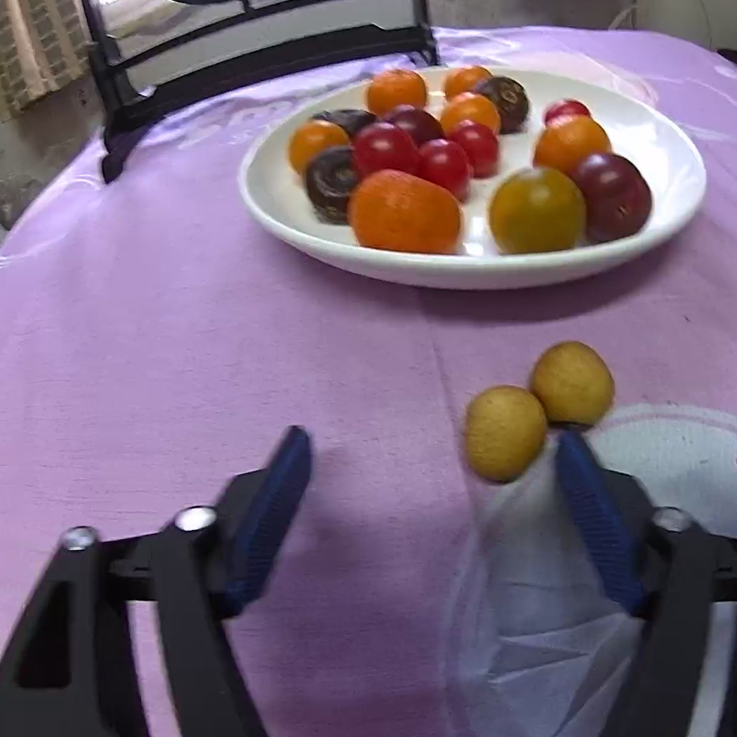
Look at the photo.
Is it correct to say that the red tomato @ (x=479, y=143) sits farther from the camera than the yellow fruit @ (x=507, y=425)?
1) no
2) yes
2) yes
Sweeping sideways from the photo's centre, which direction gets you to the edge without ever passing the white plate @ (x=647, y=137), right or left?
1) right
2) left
2) left
